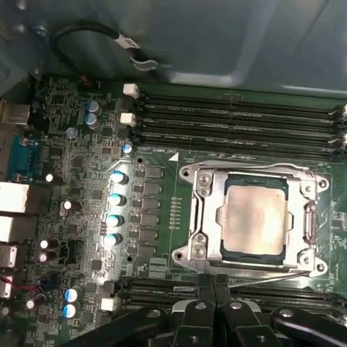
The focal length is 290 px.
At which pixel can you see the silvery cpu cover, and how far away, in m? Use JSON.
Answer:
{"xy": [206, 209], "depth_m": 0.186}

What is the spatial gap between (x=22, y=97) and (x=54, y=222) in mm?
87

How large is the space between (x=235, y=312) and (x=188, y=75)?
15.4 centimetres

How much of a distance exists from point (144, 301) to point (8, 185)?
0.106 metres

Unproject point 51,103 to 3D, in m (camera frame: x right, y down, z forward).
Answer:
(-0.086, -0.050, 0.209)

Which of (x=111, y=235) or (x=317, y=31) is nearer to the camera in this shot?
(x=317, y=31)

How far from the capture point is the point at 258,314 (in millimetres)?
120

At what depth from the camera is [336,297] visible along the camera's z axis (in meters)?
0.174

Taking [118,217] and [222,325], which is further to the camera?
[118,217]

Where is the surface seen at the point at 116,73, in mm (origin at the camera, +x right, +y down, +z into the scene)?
(-39, -69, 203)

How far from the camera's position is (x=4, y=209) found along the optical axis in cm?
16.9

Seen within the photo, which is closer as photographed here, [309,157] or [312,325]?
[312,325]

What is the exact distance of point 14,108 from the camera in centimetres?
18.2

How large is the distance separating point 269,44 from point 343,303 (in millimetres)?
159

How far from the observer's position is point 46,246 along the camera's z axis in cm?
18.2

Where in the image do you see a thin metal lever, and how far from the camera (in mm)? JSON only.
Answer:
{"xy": [271, 279], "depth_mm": 181}

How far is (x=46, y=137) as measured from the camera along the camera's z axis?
20.5cm

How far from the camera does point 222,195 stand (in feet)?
0.608

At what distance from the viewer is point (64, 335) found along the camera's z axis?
0.608ft
